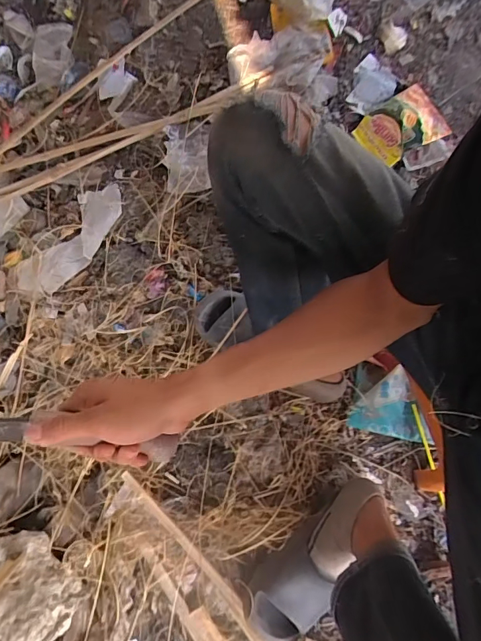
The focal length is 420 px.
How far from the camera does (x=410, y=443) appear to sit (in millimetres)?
803

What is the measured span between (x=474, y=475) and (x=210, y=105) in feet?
2.88

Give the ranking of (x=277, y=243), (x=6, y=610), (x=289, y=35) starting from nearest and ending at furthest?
1. (x=277, y=243)
2. (x=6, y=610)
3. (x=289, y=35)

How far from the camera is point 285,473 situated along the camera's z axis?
77.2 cm

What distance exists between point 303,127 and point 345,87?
2.078 ft

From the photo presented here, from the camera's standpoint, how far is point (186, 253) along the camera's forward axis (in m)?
0.90

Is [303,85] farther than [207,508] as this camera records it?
Yes

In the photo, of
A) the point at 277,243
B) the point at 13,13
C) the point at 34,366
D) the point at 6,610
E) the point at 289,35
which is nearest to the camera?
the point at 277,243

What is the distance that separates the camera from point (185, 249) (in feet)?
2.97

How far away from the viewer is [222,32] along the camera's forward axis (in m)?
0.99

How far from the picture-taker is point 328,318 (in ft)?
1.39

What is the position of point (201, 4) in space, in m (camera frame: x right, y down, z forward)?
(-0.093, -0.755, 1.014)

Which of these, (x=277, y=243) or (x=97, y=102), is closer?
(x=277, y=243)

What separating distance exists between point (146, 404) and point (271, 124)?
30.5cm

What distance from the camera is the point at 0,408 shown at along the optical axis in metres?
0.83

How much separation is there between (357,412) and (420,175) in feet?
1.74

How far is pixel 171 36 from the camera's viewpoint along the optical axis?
39.42 inches

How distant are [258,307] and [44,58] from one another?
0.89 meters

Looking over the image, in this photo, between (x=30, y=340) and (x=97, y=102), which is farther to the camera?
(x=97, y=102)

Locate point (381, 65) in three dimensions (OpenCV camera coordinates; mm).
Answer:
(321, -578, 962)

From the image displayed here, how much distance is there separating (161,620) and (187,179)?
850mm

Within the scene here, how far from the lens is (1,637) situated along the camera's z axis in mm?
644

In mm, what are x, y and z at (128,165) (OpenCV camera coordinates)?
(-256, -356, 970)
